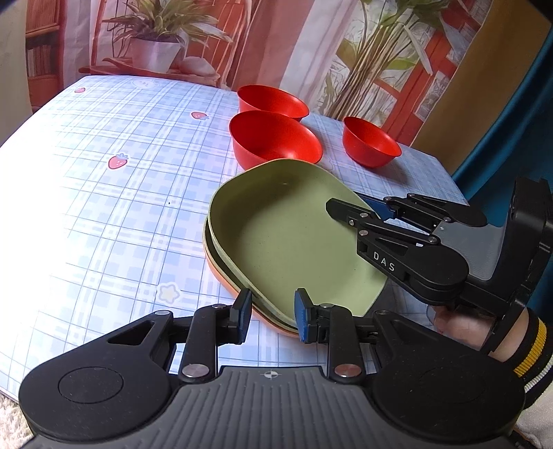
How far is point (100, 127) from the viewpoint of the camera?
0.28 metres

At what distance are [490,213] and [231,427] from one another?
2.397 feet

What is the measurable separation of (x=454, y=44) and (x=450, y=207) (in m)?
0.52

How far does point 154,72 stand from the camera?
486mm

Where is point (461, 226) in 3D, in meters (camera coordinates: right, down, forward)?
(0.146, -0.002, 0.160)

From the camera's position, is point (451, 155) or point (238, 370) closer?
point (238, 370)

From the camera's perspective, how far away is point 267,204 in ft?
0.71

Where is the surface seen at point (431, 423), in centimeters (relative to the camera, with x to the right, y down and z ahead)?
(3.3, 4.0, 3.4)

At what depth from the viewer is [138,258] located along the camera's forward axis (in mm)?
195

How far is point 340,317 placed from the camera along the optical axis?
8.9 cm

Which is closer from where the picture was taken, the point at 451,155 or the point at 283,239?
the point at 283,239

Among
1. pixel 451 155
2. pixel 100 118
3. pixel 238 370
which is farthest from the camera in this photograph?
pixel 451 155

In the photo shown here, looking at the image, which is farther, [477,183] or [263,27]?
[477,183]

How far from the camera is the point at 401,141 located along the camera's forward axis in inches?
23.65

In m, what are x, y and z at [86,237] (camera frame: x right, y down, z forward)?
(-0.165, 0.008, 0.188)

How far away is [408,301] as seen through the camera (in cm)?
25.0

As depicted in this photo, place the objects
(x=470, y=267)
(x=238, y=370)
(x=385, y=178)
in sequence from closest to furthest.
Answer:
(x=238, y=370)
(x=470, y=267)
(x=385, y=178)

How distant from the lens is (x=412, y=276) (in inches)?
5.28

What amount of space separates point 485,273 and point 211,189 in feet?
0.83

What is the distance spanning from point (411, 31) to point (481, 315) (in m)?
0.57

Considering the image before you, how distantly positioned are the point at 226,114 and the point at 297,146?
0.14 metres

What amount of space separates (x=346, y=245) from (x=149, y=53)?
0.59 m

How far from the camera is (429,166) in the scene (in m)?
0.52
